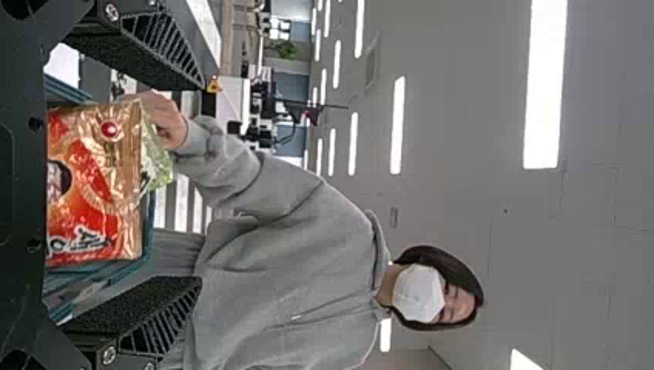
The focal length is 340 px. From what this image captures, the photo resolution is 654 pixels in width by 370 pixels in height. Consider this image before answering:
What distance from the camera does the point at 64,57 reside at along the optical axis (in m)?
0.519

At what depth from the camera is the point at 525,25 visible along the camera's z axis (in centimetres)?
229.0

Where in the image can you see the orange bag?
(93,185)

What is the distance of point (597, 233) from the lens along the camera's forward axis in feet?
5.522

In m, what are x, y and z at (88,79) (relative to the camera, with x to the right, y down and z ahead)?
(-1.379, -0.603, 1.916)

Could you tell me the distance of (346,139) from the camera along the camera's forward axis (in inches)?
294.81

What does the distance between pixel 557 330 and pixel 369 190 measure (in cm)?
381.5

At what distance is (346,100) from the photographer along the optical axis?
760.6 cm

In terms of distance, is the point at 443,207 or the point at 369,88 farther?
the point at 369,88

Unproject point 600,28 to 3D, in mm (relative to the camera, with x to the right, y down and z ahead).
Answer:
(1437, -816, 1743)

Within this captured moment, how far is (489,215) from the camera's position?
2521 millimetres

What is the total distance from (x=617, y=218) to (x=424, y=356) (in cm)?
211.8

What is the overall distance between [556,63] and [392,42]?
3265 millimetres

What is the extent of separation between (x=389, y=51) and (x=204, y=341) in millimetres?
5045

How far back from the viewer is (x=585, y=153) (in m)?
1.776

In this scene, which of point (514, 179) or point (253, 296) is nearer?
point (253, 296)

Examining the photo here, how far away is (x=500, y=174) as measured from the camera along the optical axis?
2.426m

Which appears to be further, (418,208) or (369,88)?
(369,88)
